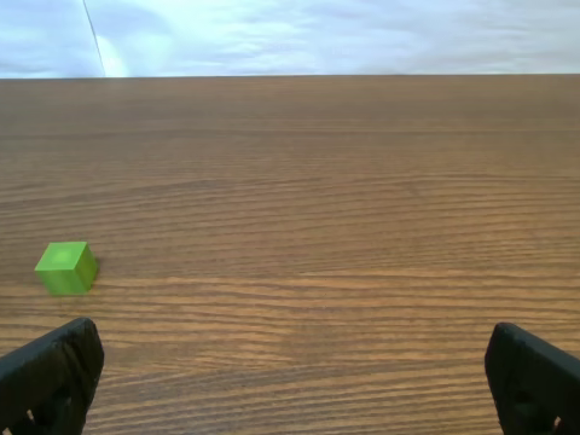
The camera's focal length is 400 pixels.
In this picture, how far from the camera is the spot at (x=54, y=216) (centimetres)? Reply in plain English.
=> 34.1cm from the camera.
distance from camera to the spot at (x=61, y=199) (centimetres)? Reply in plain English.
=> About 35.9cm from the camera.
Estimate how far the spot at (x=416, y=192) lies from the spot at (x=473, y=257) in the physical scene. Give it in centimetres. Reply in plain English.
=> About 8.7cm, straight-line.
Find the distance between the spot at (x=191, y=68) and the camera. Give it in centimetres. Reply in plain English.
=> I'd estimate 57.8cm.
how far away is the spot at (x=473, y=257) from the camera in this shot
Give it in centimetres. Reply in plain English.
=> Somewhere near 30.5cm.
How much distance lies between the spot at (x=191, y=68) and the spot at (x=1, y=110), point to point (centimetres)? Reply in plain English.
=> About 24.8cm.
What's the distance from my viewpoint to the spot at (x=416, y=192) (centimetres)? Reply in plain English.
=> 36.9cm from the camera.
